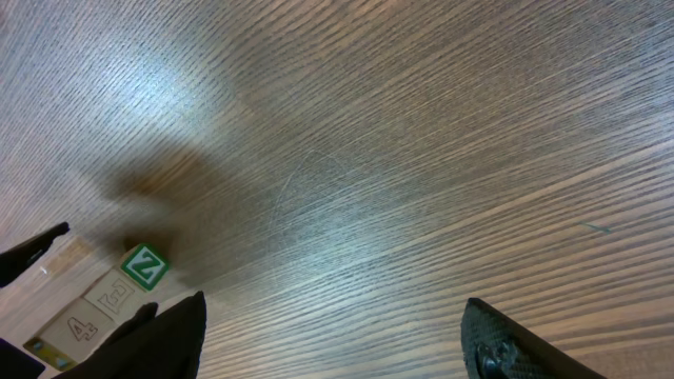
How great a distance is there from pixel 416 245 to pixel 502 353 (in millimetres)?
147

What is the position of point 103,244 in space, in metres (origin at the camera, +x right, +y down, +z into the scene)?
(-0.195, 0.047, 0.287)

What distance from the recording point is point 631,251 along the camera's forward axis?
19.0cm

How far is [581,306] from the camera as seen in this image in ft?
0.717

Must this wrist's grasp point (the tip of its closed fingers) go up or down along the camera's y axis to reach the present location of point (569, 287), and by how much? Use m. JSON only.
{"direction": "down", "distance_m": 0.027}

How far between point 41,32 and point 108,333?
28.9cm

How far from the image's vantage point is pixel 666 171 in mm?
163

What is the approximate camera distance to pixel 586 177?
173 millimetres

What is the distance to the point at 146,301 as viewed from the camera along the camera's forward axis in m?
0.318

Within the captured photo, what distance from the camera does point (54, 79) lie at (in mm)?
206

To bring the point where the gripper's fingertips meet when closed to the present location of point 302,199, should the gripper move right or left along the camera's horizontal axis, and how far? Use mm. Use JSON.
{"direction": "left", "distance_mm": 19}

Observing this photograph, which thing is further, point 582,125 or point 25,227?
point 25,227

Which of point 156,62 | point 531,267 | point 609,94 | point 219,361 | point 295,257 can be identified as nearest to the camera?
point 609,94

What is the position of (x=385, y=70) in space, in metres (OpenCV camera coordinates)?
(0.025, -0.057, 0.164)

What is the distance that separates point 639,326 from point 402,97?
0.709 feet

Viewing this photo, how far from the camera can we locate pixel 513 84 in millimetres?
156

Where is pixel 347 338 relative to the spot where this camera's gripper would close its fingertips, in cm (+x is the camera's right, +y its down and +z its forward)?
(1.1, 9.1, 19.3)

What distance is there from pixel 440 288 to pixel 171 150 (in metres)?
0.202

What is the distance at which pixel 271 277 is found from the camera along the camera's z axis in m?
0.265

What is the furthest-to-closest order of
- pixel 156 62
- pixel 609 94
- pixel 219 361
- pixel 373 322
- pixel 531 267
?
pixel 219 361 > pixel 373 322 > pixel 531 267 > pixel 156 62 > pixel 609 94

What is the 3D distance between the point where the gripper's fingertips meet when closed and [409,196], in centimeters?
11.8

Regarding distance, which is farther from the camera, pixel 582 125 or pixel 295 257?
pixel 295 257

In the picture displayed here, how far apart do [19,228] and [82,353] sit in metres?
0.162

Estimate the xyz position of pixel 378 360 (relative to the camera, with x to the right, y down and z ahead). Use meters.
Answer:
(0.039, 0.150, 0.296)

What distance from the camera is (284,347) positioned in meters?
0.315

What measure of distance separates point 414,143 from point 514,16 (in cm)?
7.1

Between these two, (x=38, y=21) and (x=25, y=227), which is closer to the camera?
(x=38, y=21)
